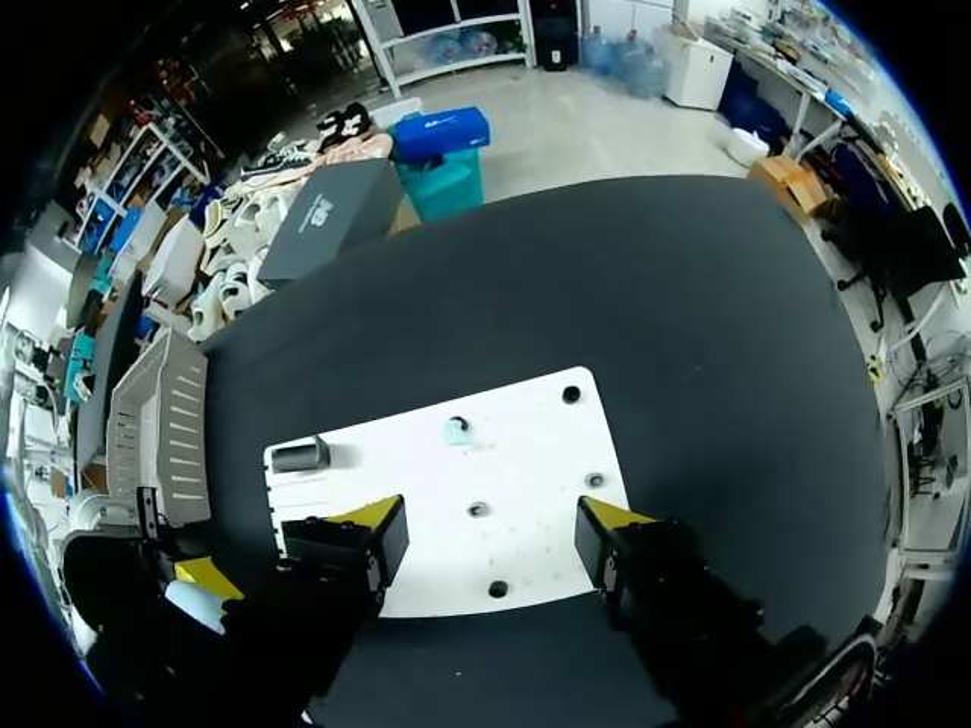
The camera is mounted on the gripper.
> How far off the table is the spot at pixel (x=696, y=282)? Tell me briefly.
It's 0.0 inches up.
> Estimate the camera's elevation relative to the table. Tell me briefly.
The camera is at 8.9 inches.
